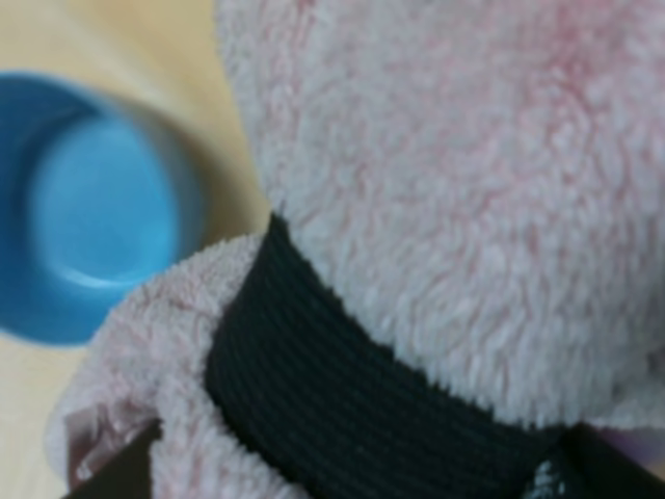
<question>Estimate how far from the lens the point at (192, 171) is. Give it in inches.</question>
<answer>12in.</answer>
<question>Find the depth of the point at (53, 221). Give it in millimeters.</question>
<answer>306mm.</answer>
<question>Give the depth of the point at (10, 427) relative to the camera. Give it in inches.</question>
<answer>13in.</answer>
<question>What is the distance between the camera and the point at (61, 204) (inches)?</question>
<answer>12in.</answer>
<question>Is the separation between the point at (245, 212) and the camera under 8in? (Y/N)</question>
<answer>N.</answer>
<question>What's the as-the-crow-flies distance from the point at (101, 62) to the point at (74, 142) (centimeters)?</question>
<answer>4cm.</answer>
